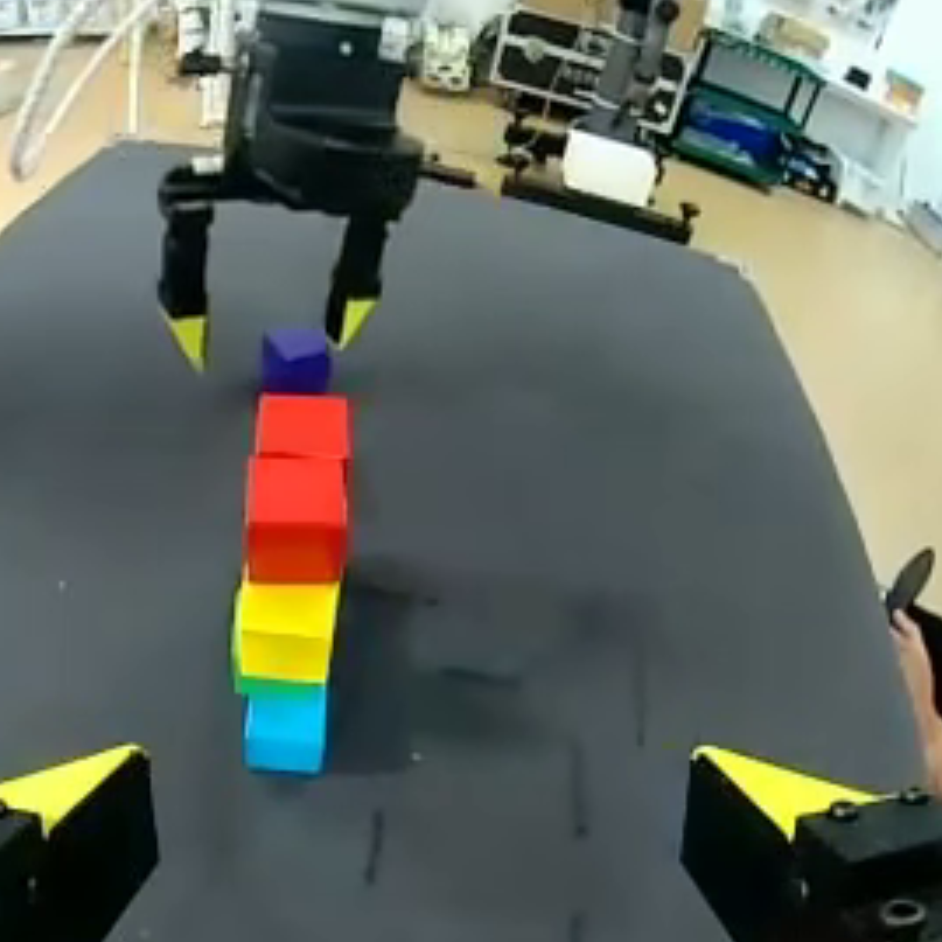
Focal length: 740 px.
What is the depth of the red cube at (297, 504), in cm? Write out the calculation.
Actual size: about 3.9 cm
Edges: (297, 460), (297, 583)
Size in pixels = 583 - 460 = 123 px
Distance from the camera = focal length * actual size / size in pixels = 740 * 3.9 / 123 = 23.5 cm
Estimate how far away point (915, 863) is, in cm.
6.3
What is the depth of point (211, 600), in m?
0.325
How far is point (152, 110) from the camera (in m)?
2.475
